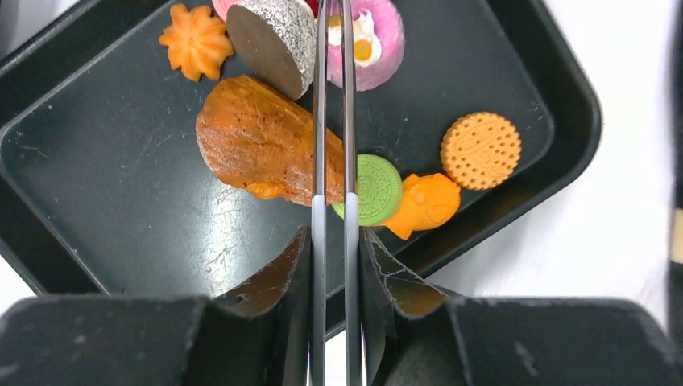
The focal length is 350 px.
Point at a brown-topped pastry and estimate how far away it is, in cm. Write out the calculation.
Location: (254, 126)
Edge pixels: (241, 187), (282, 96)
Span in the image = √((282 - 241)² + (187 - 96)²) = 100 px
True span ≈ 5.6 cm
Distance from the camera = focal length × true span / span in the image = 350 × 5.6 / 100 = 19.6 cm
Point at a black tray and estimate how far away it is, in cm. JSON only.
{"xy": [124, 221], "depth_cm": 22.8}
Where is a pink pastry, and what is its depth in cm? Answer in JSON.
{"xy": [378, 23], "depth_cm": 18.3}
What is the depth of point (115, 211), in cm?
22.6
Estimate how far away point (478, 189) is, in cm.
21.6
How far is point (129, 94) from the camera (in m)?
0.215
